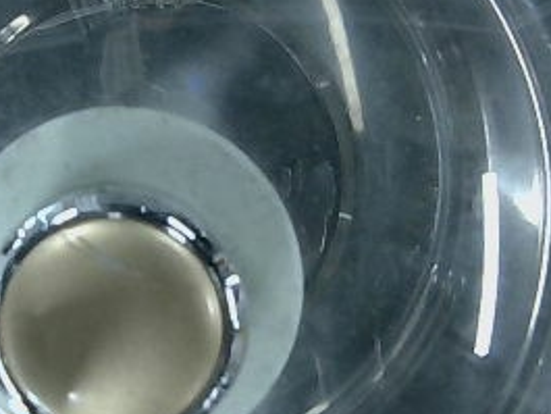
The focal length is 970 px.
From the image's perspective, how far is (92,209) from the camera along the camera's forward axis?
0.501ft

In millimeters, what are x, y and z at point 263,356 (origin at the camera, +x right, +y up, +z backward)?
(-2, -27, -176)

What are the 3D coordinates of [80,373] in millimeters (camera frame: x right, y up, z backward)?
(-31, -27, -154)

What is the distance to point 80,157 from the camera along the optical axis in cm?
16.4

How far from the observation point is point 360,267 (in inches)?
11.53

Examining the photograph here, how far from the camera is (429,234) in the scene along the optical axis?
277 mm

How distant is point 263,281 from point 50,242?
0.041 m

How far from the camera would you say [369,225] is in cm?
29.1

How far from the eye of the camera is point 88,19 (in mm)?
279

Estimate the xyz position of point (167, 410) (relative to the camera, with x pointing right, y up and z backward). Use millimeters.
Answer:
(-18, -33, -157)

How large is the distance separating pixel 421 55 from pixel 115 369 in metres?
0.139

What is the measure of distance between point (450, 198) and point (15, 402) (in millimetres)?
148

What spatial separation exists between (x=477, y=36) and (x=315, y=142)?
70 mm

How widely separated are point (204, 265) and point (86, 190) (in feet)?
0.077

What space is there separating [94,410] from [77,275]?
0.023 m

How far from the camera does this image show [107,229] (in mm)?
152

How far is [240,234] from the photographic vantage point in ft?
0.555

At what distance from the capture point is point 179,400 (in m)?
0.157
